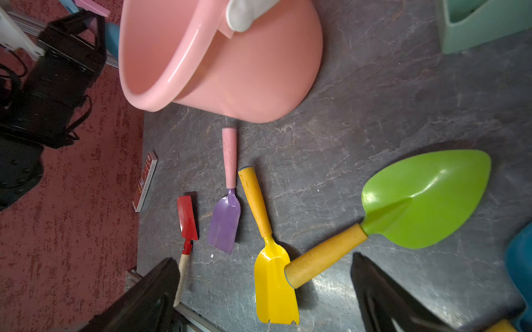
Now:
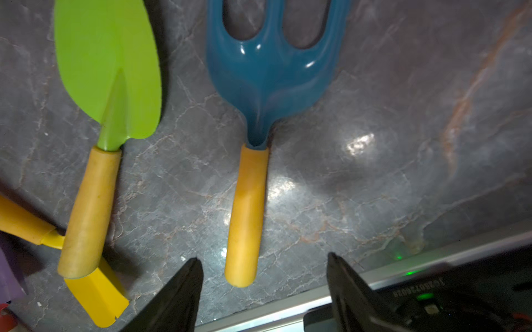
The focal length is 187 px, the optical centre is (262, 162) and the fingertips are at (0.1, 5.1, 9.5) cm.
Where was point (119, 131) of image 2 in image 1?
[380, 228]
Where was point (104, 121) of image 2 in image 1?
[377, 217]
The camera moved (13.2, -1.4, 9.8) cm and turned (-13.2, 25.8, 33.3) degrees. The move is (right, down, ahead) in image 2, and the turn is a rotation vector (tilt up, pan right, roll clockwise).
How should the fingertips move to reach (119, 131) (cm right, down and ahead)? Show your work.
Match in image 1: (380, 228)
Lens distortion: small
With the camera's turn undone = (380, 228) rotated by (13.2, -25.8, -33.3) degrees = (288, 137)
Parallax in x = 288 - 119 = 169 px
Pixels from centre = 288 - 262 = 26 px
Depth = (focal length * move right - pixels from centre * move ahead) / parallax = (187 * 13.2 - 26 * 9.8) / 169 = (2468.4 - 254.8) / 169 = 2213.6 / 169 = 13.1 cm
Right of the camera ~ -10.0 cm
Down from the camera ~ -2.0 cm
Offset = (right, down, depth) - fingertips = (-10.0, -2.0, 13.1) - (0.1, 5.1, 9.5) = (-10.1, -7.1, 3.6) cm
Between the fingers? no
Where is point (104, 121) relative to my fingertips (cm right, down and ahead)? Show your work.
Match in image 1: (377, 217)
Lens distortion: small
With the camera's turn undone = (377, 217) rotated by (13.2, -25.8, -33.3) degrees = (282, 131)
Parallax in x = 282 - 104 = 178 px
Pixels from centre = 282 - 262 = 20 px
Depth = (focal length * move right - pixels from centre * move ahead) / parallax = (187 * 13.2 - 20 * 9.8) / 178 = (2468.4 - 196) / 178 = 2272.4 / 178 = 12.8 cm
Right of the camera ~ -10.9 cm
Down from the camera ~ -2.6 cm
Offset = (right, down, depth) - fingertips = (-10.9, -2.6, 12.8) - (0.1, 5.1, 9.5) = (-11.0, -7.7, 3.3) cm
Between the fingers? no
